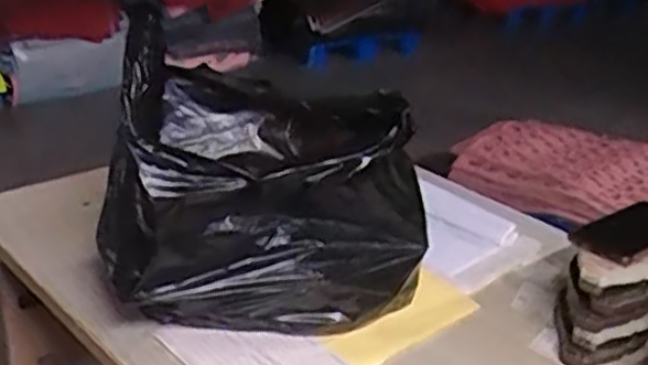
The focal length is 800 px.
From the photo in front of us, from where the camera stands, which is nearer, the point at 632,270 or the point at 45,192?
the point at 632,270

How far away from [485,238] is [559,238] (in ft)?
0.328

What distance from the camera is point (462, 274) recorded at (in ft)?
3.738

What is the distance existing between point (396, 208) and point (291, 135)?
155 mm

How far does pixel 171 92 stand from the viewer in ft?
3.050

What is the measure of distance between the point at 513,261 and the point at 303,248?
1.145 ft

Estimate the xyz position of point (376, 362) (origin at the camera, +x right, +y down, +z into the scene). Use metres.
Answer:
(0.057, 0.198, 0.886)

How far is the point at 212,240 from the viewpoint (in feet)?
2.727

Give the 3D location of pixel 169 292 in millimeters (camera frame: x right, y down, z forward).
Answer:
(-159, 113, 817)

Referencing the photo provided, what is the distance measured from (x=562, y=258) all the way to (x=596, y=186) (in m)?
1.740

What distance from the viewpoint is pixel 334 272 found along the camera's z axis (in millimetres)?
881

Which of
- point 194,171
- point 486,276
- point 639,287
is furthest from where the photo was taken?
point 486,276

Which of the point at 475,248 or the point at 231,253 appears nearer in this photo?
the point at 231,253

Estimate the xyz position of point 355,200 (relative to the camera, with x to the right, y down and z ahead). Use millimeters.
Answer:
(35, 20, 896)

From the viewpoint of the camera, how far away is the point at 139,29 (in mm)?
804

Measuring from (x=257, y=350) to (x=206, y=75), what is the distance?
1.060 ft

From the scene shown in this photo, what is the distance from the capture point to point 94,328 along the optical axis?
0.901 m

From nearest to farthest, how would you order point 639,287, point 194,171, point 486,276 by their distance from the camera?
point 194,171 → point 639,287 → point 486,276

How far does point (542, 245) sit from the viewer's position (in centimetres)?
109.5

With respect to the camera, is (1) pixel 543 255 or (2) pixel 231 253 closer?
(2) pixel 231 253

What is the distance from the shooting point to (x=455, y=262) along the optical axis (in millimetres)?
1159

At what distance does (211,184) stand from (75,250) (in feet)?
1.373

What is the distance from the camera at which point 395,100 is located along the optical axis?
0.847 meters
